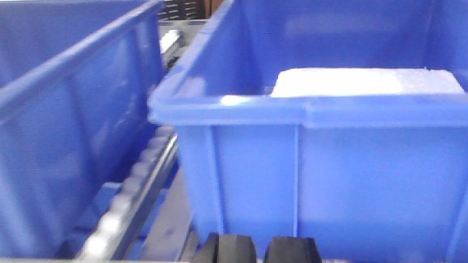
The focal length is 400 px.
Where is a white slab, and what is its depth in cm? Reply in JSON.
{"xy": [364, 81], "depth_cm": 54.9}
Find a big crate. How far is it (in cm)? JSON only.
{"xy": [323, 176], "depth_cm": 32.7}
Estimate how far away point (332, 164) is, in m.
0.32
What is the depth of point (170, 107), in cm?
29.3
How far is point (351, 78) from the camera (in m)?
0.56
